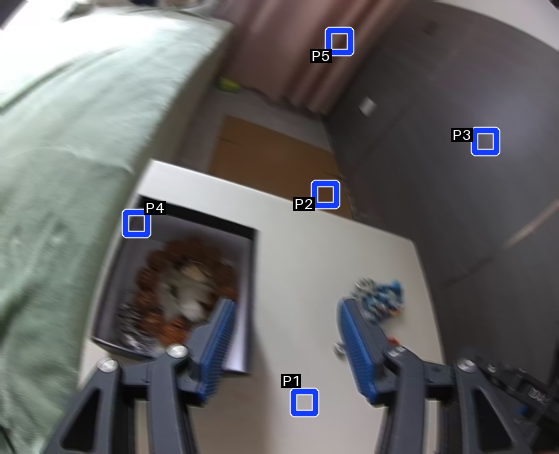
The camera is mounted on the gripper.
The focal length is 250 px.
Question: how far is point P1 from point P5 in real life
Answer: 155.4 centimeters

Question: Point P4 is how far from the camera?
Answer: 16.7 centimeters

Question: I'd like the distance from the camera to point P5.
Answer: 108.8 centimeters

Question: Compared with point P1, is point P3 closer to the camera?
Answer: no

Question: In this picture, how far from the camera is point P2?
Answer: 110.9 centimeters

